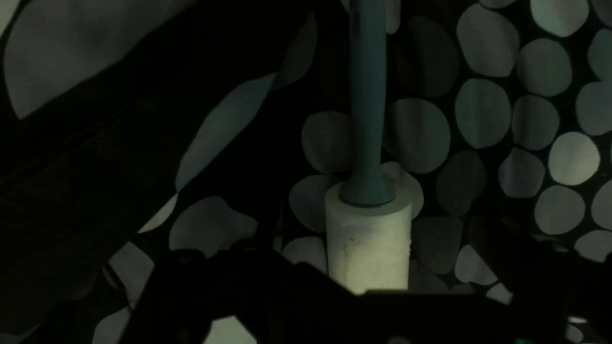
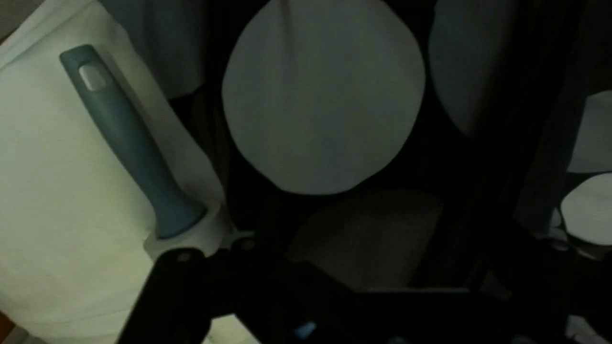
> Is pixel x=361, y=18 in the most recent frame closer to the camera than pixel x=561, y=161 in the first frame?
yep
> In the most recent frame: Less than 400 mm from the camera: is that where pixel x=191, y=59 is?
yep
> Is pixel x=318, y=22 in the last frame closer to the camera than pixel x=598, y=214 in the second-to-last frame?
yep
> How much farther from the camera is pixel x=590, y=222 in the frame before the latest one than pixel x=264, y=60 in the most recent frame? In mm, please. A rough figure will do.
96 mm
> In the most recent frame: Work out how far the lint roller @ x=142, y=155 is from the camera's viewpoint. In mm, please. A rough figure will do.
around 241 mm
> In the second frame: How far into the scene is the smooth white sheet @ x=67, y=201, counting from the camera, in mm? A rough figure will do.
around 273 mm
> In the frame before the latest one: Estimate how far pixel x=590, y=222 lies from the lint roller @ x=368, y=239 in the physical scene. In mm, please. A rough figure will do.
around 197 mm
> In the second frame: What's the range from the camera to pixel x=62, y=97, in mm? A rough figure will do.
around 251 mm
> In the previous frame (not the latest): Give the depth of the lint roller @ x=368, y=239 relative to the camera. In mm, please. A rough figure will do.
around 236 mm
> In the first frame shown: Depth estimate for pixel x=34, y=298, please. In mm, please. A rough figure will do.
around 201 mm
